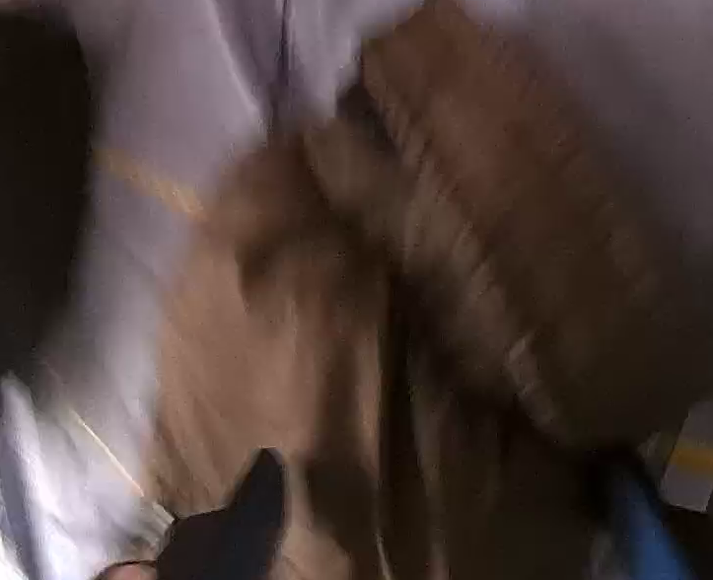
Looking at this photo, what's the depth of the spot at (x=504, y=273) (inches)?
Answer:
approximately 3.9 in
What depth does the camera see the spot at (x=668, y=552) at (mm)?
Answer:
approximately 76 mm
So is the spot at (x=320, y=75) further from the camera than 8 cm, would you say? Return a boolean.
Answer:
true
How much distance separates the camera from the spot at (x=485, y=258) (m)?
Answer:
approximately 0.100 m
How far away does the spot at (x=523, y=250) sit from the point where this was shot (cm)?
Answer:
approximately 10.0 cm
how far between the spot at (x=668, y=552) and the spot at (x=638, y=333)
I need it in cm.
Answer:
approximately 3.8 cm
